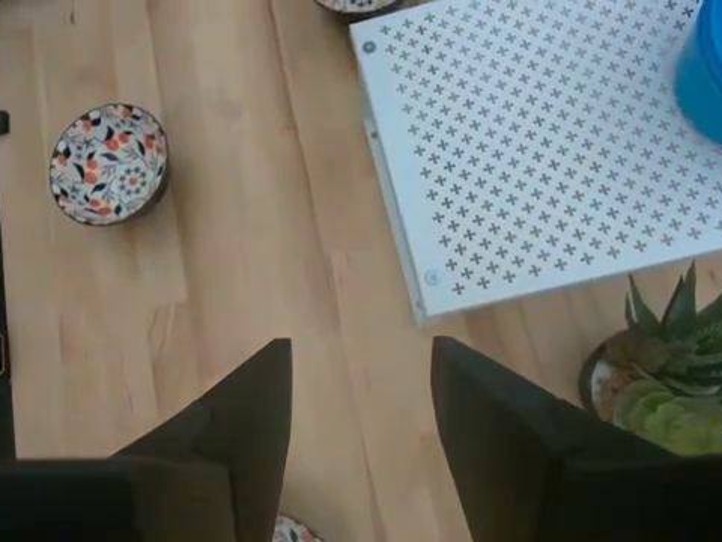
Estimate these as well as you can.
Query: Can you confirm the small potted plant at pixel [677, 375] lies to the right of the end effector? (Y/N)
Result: Y
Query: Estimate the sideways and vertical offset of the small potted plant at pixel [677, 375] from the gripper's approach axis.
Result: 22.8 centimetres right, then 12.0 centimetres down
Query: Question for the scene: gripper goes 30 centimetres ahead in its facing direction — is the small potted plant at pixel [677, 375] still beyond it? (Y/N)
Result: N
